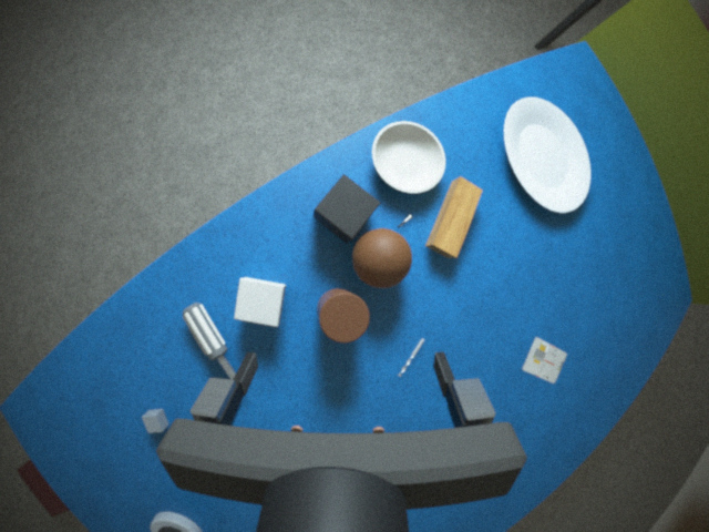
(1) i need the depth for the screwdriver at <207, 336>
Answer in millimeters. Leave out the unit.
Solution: 332
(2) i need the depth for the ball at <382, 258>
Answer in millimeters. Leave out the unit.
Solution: 323
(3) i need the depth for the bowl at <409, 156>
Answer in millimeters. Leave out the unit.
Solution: 394
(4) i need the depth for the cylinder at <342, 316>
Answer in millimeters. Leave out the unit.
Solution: 309
